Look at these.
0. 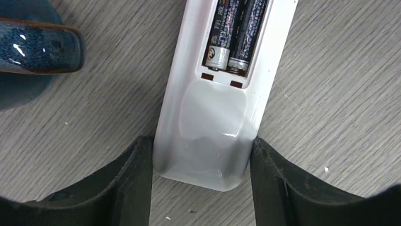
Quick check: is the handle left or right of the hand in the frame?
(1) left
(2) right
1
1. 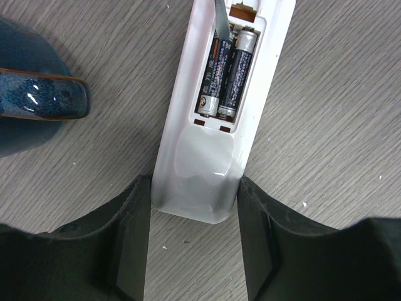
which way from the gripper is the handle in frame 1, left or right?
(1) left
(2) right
1
